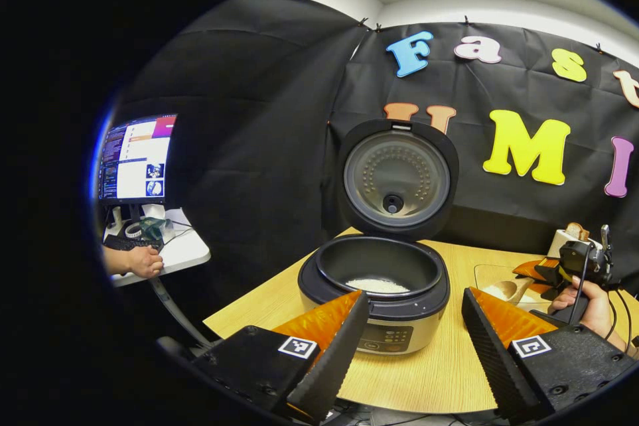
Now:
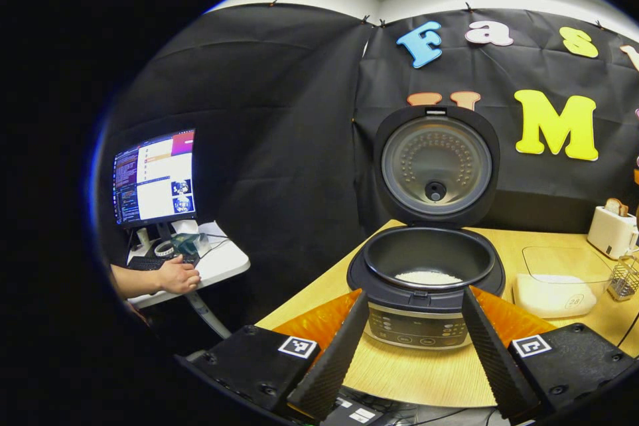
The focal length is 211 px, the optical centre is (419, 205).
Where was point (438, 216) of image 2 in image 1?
[393, 228]
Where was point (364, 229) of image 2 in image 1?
[326, 232]
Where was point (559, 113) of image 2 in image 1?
[531, 135]
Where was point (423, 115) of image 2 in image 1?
[388, 129]
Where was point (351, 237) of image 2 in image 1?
[309, 240]
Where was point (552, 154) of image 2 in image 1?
[518, 175]
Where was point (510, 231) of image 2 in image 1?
[468, 247]
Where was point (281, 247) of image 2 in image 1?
[242, 243]
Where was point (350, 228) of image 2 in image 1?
[309, 231]
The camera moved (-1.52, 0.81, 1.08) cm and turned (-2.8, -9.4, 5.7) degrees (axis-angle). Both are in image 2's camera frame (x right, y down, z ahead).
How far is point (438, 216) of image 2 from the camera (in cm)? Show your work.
Same point in image 1: (393, 228)
Lens distortion: small
Corrected for the turn = (393, 228) rotated by (2.8, 9.4, -5.7) degrees = (430, 218)
Disparity in x = 430 − 438 = -8 px, too small to triangulate
Depth ≈ 37.5 cm
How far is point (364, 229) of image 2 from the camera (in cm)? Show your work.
Same point in image 1: (326, 232)
Lens distortion: too large to triangulate
Depth ≈ 99.4 cm
